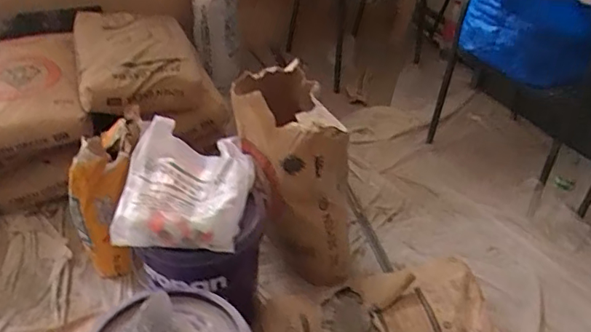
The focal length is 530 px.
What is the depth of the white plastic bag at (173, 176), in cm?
119.8
